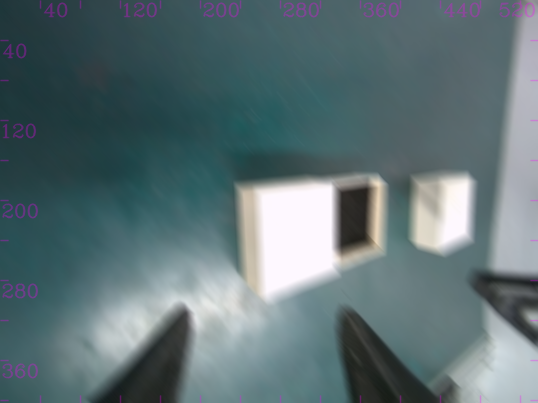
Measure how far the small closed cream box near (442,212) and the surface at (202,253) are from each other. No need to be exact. 305 millimetres.
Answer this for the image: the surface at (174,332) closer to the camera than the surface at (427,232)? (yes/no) Yes.
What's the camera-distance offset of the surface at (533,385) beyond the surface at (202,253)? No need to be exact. 336 millimetres.
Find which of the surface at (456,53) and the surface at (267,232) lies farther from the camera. The surface at (456,53).
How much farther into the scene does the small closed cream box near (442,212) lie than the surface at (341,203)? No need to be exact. 78 millimetres.
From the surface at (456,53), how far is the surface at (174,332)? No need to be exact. 479 millimetres.
